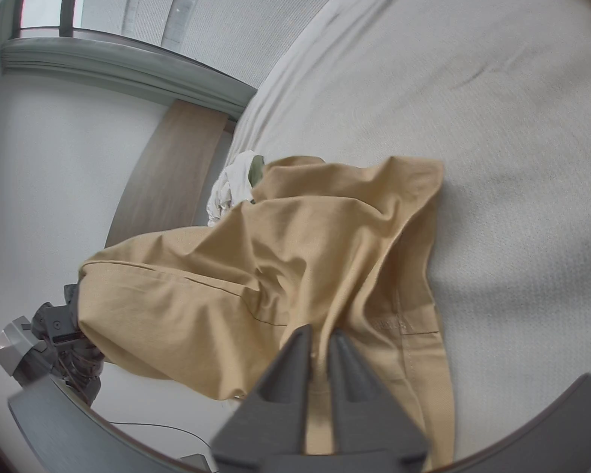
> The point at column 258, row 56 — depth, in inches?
33.1
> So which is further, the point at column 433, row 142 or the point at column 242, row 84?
point at column 242, row 84
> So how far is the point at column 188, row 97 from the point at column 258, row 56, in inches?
20.1
